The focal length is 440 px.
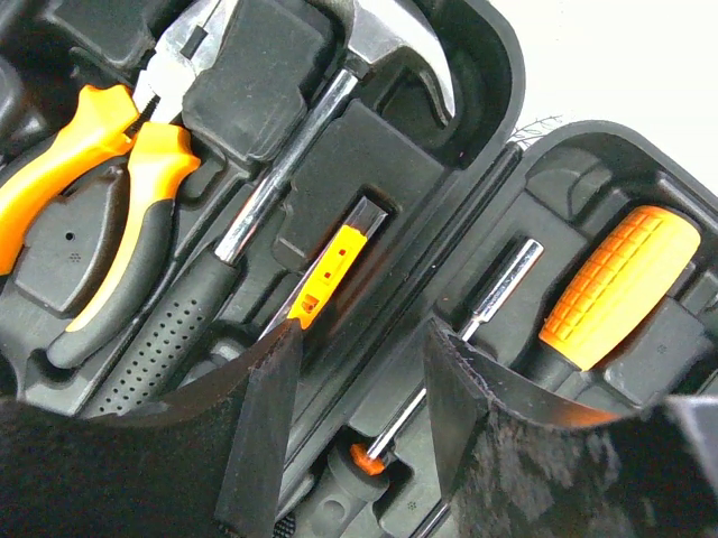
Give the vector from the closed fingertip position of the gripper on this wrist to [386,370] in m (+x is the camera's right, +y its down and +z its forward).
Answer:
(0.009, 0.016, 0.008)

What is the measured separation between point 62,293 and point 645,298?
0.666 feet

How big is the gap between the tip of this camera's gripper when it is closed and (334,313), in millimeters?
10

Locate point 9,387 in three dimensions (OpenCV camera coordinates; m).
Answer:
(-0.131, 0.042, 0.161)

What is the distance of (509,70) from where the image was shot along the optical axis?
136 millimetres

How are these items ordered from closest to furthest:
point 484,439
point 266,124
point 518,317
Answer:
point 484,439 < point 266,124 < point 518,317

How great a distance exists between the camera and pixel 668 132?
174 millimetres

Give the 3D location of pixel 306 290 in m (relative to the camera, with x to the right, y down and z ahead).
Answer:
(-0.019, 0.006, 0.148)

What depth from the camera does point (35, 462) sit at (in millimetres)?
35

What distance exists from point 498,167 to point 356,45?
2.38 inches

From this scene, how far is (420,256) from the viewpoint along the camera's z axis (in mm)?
143

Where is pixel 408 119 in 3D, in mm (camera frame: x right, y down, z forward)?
(16, -53, 150)

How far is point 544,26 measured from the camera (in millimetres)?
166

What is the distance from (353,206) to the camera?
0.480 ft

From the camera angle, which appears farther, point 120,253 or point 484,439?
point 120,253

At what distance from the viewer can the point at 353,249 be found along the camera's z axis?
14.6 centimetres

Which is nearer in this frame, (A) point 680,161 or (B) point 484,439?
(B) point 484,439

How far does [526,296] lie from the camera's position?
0.16m

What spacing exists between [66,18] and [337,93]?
0.09 meters

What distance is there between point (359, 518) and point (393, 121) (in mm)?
148

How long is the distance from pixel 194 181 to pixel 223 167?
1.2 centimetres

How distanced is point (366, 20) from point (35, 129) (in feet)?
0.36

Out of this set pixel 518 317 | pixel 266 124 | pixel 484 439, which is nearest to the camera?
pixel 484 439

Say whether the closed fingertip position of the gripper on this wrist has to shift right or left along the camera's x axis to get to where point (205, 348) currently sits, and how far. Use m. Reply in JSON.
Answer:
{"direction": "left", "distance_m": 0.057}

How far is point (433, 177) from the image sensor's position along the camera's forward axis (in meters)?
0.14

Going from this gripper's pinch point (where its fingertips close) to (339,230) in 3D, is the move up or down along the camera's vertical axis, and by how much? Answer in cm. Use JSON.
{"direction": "up", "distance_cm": 3.3}

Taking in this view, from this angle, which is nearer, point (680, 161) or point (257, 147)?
point (257, 147)
